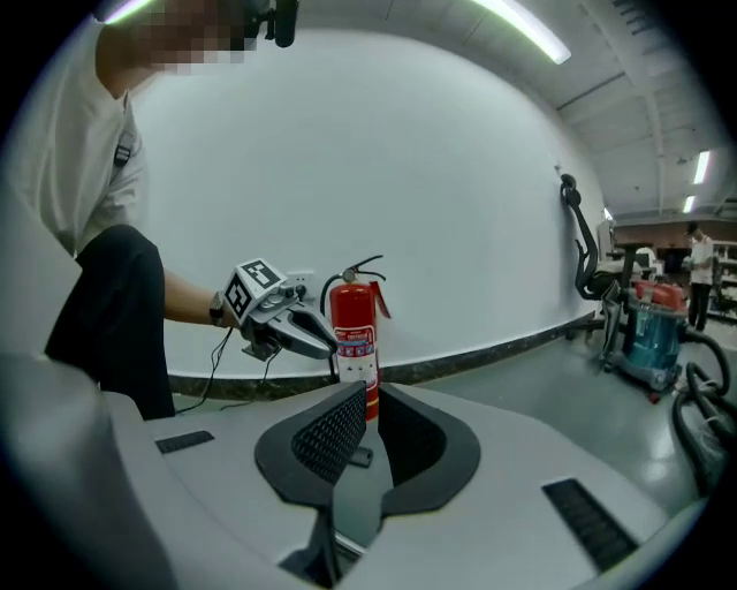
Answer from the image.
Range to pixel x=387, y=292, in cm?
60.4 cm

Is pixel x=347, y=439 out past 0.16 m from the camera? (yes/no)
no

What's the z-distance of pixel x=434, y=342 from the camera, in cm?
66.1 cm

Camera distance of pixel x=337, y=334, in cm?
46.4 cm

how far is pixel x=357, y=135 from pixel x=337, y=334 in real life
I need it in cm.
72.3 cm

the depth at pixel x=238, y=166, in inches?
17.6 in

